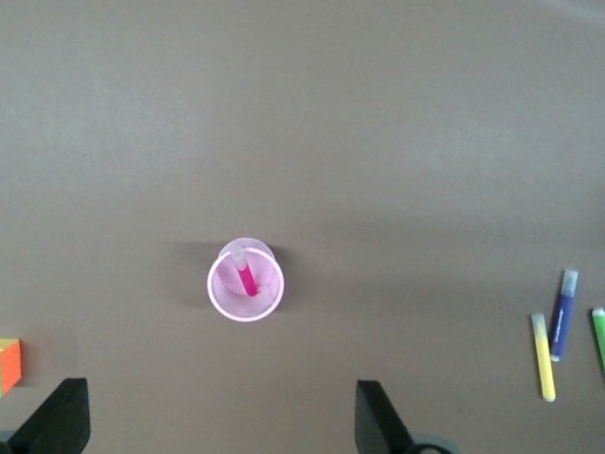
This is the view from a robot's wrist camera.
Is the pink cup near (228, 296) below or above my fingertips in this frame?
In the frame, the pink cup near (228, 296) is above the fingertips.
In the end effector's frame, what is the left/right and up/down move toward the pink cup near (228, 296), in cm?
It's 2.0 centimetres to the left and 5.3 centimetres down in the gripper's frame.
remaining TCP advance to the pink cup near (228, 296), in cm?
43.1 centimetres along the approach axis.
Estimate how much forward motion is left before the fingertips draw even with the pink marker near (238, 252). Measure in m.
Still 0.367 metres.
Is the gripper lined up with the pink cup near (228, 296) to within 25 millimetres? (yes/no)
no
